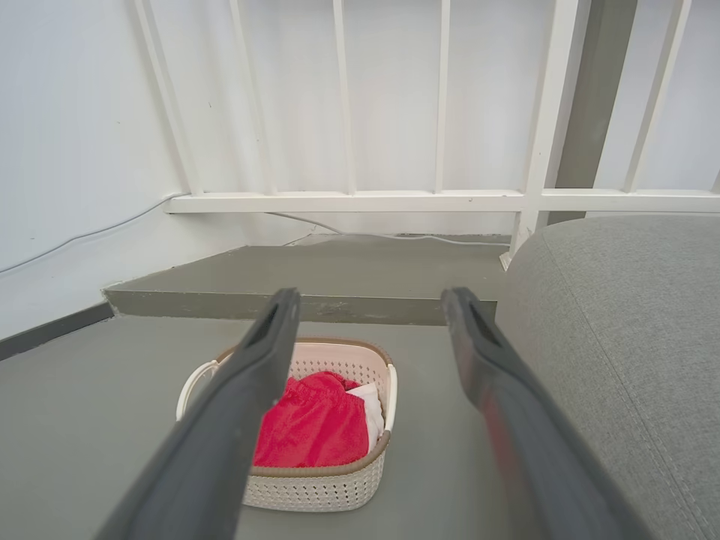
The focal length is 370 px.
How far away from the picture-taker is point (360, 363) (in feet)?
1.988

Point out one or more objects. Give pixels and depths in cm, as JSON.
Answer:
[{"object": "laundry basket", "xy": [314, 491], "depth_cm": 44.3}]

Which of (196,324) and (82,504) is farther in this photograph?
(196,324)

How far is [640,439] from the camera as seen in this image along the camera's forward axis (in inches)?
9.73

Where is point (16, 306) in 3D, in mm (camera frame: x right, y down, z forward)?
(-779, 83, 808)

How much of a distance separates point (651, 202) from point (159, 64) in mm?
1078

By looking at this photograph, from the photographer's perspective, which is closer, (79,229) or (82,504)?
(82,504)

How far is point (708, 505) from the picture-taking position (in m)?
0.198

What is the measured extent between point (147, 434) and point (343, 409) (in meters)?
0.364

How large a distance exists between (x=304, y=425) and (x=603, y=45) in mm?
1001

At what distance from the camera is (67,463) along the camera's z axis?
59.0 cm

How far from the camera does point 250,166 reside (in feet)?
3.270

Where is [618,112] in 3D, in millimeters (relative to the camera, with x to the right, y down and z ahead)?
(617, -375, 855)

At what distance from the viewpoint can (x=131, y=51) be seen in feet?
2.466

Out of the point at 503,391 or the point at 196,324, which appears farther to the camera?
the point at 196,324

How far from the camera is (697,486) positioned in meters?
0.208

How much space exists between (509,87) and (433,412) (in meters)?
0.780

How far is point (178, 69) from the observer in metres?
0.808
